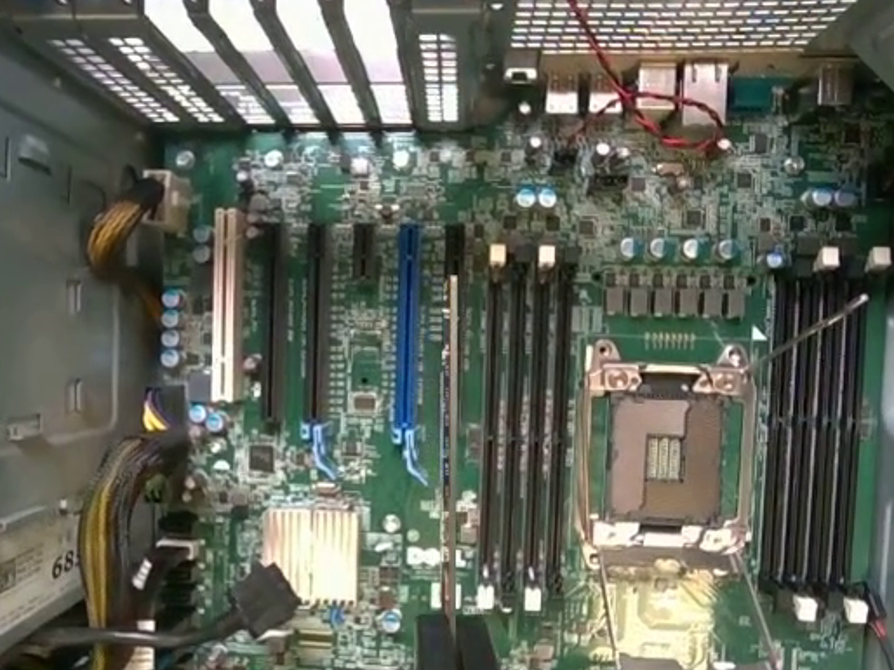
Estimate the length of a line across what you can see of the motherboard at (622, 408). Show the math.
Actual size ≈ 31.9 cm
Edge pixels: (162, 385), (873, 422)
Size in the image = √((873 − 162)² + (422 − 385)²) = 712 px
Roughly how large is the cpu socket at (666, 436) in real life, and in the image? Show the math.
Actual size ≈ 8.4 cm
Edge pixels: (660, 554), (670, 362)
Size in the image = √((670 − 660)² + (554 − 362)²) = 192 px
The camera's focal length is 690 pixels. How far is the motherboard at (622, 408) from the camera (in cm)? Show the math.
Distance from the camera = focal length × actual size / size in the image = 690 × 31.9 / 712 = 30.9 cm
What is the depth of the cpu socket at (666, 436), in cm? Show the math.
Distance from the camera = focal length × actual size / size in the image = 690 × 8.4 / 192 = 30.2 cm
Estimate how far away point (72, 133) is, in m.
0.255
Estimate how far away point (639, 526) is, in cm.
30.7
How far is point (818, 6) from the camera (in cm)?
22.7
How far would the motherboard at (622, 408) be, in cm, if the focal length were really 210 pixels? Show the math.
Distance from the camera = focal length × actual size / size in the image = 210 × 31.9 / 712 = 9.4 cm
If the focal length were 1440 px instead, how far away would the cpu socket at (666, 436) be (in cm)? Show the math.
Distance from the camera = focal length × actual size / size in the image = 1440 × 8.4 / 192 = 63.0 cm
